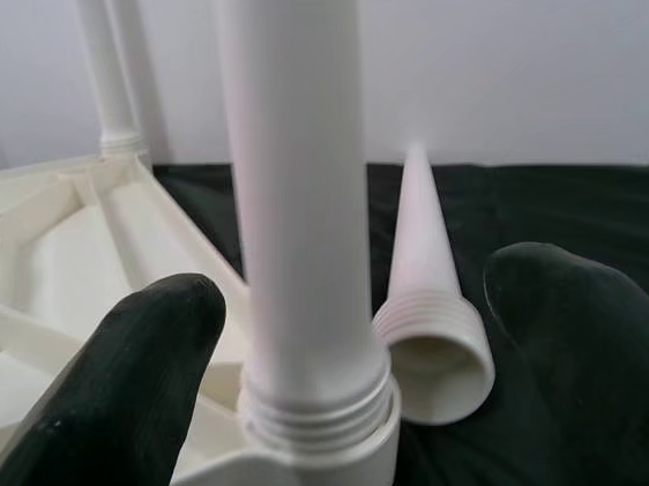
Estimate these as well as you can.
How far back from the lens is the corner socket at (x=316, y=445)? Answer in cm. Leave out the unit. 13.4
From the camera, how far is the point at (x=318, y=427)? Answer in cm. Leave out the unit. 13.5
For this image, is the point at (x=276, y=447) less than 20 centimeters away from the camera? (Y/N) Y
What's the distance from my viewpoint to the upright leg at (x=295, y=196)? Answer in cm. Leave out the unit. 11.9
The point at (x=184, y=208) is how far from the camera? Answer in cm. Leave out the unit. 40.3
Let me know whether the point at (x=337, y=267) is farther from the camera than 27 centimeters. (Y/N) N
